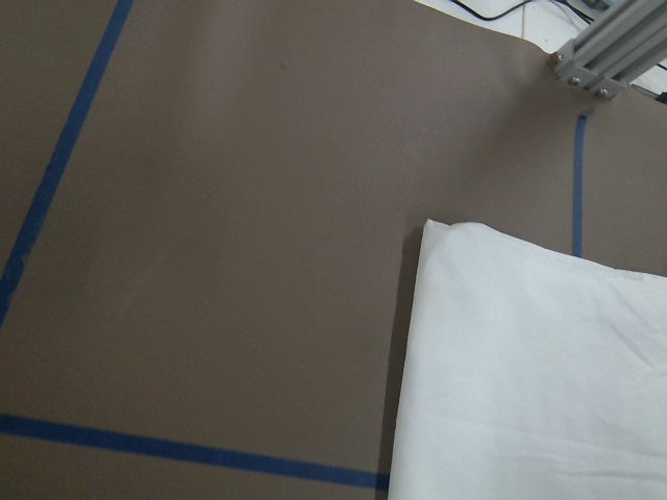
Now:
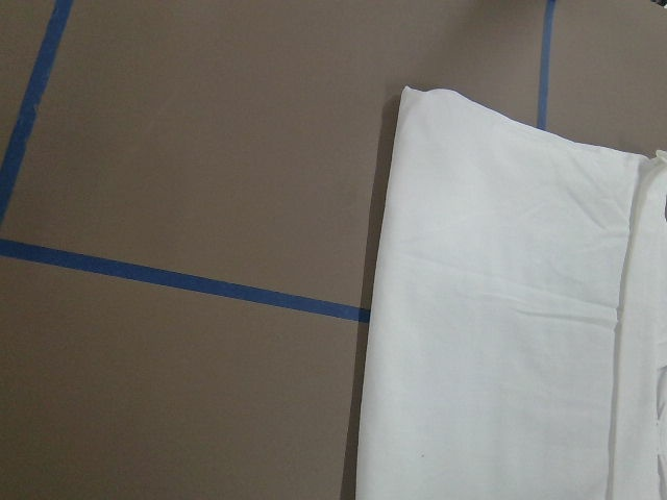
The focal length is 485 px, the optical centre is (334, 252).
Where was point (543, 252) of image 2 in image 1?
[586, 399]
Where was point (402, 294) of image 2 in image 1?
[426, 459]
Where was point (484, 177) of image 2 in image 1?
[515, 315]
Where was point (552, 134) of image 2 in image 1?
[589, 262]
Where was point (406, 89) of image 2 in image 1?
[429, 223]
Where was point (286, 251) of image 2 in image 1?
[294, 411]
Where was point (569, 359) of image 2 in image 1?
out of view
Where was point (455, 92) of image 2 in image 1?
[483, 224]
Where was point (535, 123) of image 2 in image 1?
[570, 250]
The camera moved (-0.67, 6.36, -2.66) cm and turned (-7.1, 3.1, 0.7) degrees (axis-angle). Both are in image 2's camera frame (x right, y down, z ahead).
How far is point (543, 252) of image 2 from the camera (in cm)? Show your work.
Match in image 1: (586, 399)
Lens distortion: small
Without the rotation = (586, 399) rotated by (7.1, -3.1, -0.7) degrees = (548, 330)
Parallax in y = 330 - 252 = 78 px
Pixels from centre = 330 - 252 = 78 px
Depth = (focal length * move down - pixels from centre * move ahead) / parallax = (485 * 6.36 - 78 * (-2.66)) / 78 = (3084.6 - (-207.48)) / 78 = 3292.08 / 78 = 42.2 cm
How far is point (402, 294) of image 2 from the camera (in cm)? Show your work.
Match in image 1: (426, 459)
Lens distortion: small
Without the rotation = (426, 459) rotated by (7.1, -3.1, -0.7) degrees = (398, 389)
Parallax in y = 389 - 294 = 95 px
Pixels from centre = 389 - 252 = 137 px
Depth = (focal length * move down - pixels from centre * move ahead) / parallax = (485 * 6.36 - 137 * (-2.66)) / 95 = (3084.6 - (-364.42)) / 95 = 3449.02 / 95 = 36.3 cm
